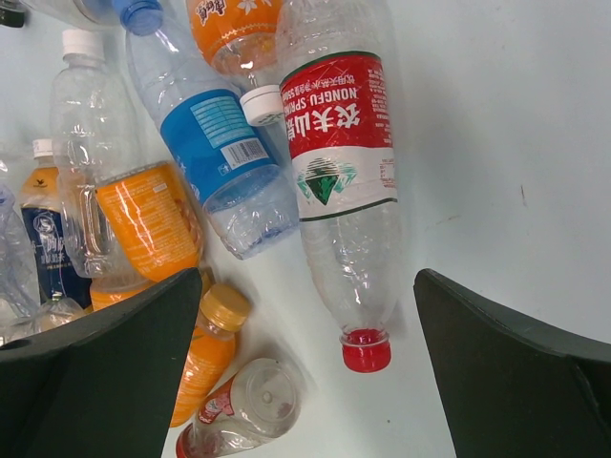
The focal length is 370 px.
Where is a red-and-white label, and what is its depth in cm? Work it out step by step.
Position in the image: (334, 97)
Opposite edges: (328, 56), (350, 211)
Span in the image = √((350 − 328)² + (211 − 56)²) = 157 px
Actual span ≈ 8.3 cm
Distance from the camera = focal length × actual span / span in the image = 370 × 8.3 / 157 = 19.6 cm
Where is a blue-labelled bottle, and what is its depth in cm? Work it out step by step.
Position in the image: (242, 190)
Opposite edges: (164, 139), (238, 97)
Span in the image = √((238 − 164)² + (139 − 97)²) = 85 px
Actual span ≈ 5.9 cm
Distance from the camera = focal length × actual span / span in the image = 370 × 5.9 / 85 = 25.7 cm
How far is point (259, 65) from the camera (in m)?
0.238
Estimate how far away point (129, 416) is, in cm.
9.2
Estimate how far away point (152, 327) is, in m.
0.105
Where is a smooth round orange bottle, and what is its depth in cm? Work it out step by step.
Position in the image: (223, 307)
Opposite edges: (184, 423), (232, 288)
Span in the image = √((232 − 184)² + (423 − 288)²) = 143 px
Actual span ≈ 11.9 cm
Distance from the camera = focal length × actual span / span in the image = 370 × 11.9 / 143 = 30.8 cm
